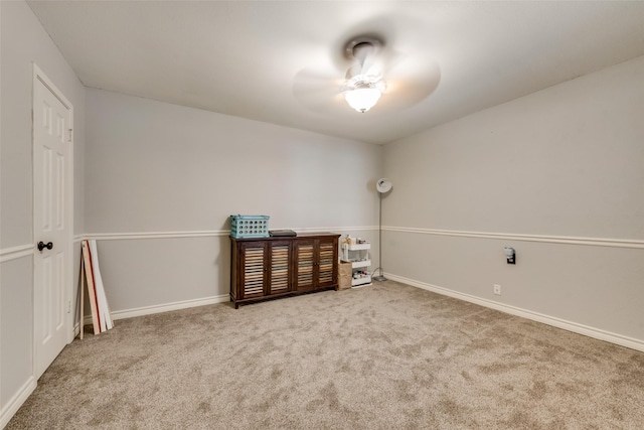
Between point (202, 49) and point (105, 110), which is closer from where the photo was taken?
point (202, 49)

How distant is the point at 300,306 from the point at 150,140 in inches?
103

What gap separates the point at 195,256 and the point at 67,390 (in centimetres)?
167

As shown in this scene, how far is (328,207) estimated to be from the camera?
13.9ft

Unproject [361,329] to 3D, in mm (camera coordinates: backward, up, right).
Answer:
(-2549, -1140, 395)

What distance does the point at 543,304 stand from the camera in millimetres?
2707

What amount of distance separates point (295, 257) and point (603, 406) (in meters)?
2.87

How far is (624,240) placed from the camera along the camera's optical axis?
7.32 ft

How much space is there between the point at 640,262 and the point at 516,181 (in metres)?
1.19

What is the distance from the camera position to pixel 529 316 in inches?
110

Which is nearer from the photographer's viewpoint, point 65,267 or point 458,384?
point 458,384

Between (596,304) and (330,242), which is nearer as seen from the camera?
(596,304)

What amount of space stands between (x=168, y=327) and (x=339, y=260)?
2.40m

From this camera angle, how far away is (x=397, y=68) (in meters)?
2.32

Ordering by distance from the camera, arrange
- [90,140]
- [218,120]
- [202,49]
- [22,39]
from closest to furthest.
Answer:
1. [22,39]
2. [202,49]
3. [90,140]
4. [218,120]

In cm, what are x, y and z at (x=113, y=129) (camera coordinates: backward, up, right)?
(-277, 92, -225)

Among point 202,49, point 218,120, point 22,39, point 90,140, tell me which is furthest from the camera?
point 218,120

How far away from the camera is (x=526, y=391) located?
167cm

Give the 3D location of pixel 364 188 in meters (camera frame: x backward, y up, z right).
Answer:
(-4.63, 0.47, 0.77)

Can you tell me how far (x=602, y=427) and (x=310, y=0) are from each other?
295 cm

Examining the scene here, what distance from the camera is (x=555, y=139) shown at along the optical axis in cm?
263

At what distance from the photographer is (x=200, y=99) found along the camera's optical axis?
2.94 meters

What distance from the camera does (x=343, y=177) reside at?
14.4ft
